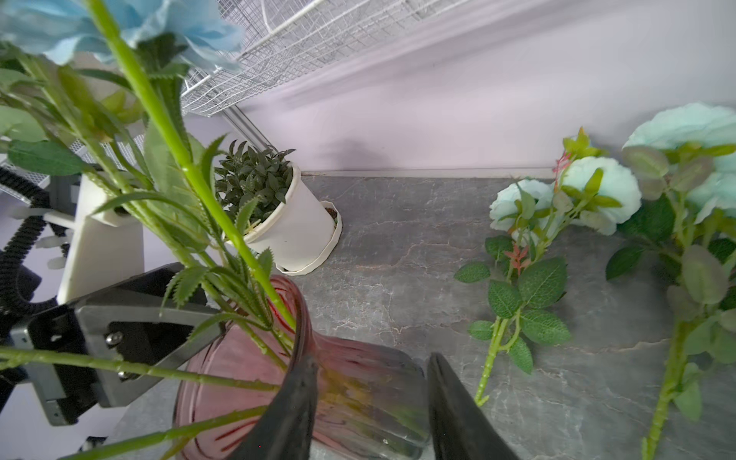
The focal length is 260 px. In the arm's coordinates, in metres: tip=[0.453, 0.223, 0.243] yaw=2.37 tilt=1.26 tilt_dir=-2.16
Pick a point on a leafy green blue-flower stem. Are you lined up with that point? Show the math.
Leafy green blue-flower stem: at (103, 20)
Spot straight below the gripper: (489, 440)
Offset right in the image ~ -0.020 m
Offset up in the image ~ 0.057 m
Image right, in the arm's axes = (cos(yaw), sin(yaw)) = (cos(2.37), sin(2.37)) = (-0.717, 0.697)
Image up, in the arm's axes = (-sin(yaw), cos(yaw)) = (-0.697, -0.717)
Move = offset right * image right + offset up * image up = -0.020 * (-0.717, 0.697) + 0.057 * (-0.697, -0.717) = (-0.025, -0.055) m
New position = tip + move = (0.453, 0.223) + (-0.025, -0.055) = (0.428, 0.168) m
Length of the move = sqrt((-0.025)**2 + (-0.055)**2) = 0.060 m
Lined up (within 0.02 m)? 0.060 >= 0.02, so no
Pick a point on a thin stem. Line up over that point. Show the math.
Thin stem: at (147, 439)
Spot straight below the gripper: (489, 440)
Offset right in the image ~ -0.136 m
Offset up in the image ~ -0.014 m
Image right, in the arm's axes = (cos(yaw), sin(yaw)) = (cos(2.37), sin(2.37)) = (-0.717, 0.697)
Image up, in the arm's axes = (-sin(yaw), cos(yaw)) = (-0.697, -0.717)
Move = offset right * image right + offset up * image up = -0.136 * (-0.717, 0.697) + (-0.014) * (-0.697, -0.717) = (0.107, -0.085) m
New position = tip + move = (0.453, 0.223) + (0.107, -0.085) = (0.560, 0.138) m
Length of the move = sqrt(0.107**2 + (-0.085)**2) = 0.137 m
Lined up before moving (within 0.02 m)? 0.137 >= 0.02, so no
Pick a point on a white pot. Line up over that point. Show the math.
White pot: at (300, 232)
Spot straight below the gripper: (489, 440)
Offset right in the image ~ -0.214 m
Offset up in the image ~ 0.262 m
Image right, in the arm's axes = (cos(yaw), sin(yaw)) = (cos(2.37), sin(2.37)) = (-0.717, 0.697)
Image up, in the arm's axes = (-sin(yaw), cos(yaw)) = (-0.697, -0.717)
Move = offset right * image right + offset up * image up = -0.214 * (-0.717, 0.697) + 0.262 * (-0.697, -0.717) = (-0.029, -0.337) m
New position = tip + move = (0.453, 0.223) + (-0.029, -0.337) = (0.424, -0.114) m
Length of the move = sqrt((-0.029)**2 + (-0.337)**2) = 0.338 m
Lined up before moving (within 0.02 m)? 0.338 >= 0.02, so no
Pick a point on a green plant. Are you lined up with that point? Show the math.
Green plant: at (254, 173)
Spot straight below the gripper: (489, 440)
Offset right in the image ~ -0.229 m
Offset up in the image ~ 0.303 m
Image right, in the arm's axes = (cos(yaw), sin(yaw)) = (cos(2.37), sin(2.37)) = (-0.717, 0.697)
Image up, in the arm's axes = (-sin(yaw), cos(yaw)) = (-0.697, -0.717)
Move = offset right * image right + offset up * image up = -0.229 * (-0.717, 0.697) + 0.303 * (-0.697, -0.717) = (-0.047, -0.377) m
New position = tip + move = (0.453, 0.223) + (-0.047, -0.377) = (0.406, -0.154) m
Length of the move = sqrt((-0.047)**2 + (-0.377)**2) = 0.380 m
Lined up (within 0.02 m)? 0.380 >= 0.02, so no
